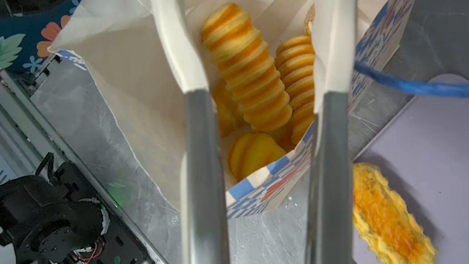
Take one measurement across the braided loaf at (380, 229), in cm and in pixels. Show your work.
Real size: about 5.9 cm
Edge pixels: (364, 241), (407, 211)
Size in pixels = sqrt((407 - 364)^2 + (241 - 211)^2) = 52 px
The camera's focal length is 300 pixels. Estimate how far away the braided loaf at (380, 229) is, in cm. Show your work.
Depth = focal length * real size / size in pixels = 300 * 5.9 / 52 = 34.0 cm
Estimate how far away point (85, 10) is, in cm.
20.1
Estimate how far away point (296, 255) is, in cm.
40.6
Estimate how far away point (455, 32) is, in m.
0.426
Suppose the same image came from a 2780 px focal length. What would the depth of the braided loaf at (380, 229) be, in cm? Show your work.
Depth = focal length * real size / size in pixels = 2780 * 5.9 / 52 = 315.4 cm
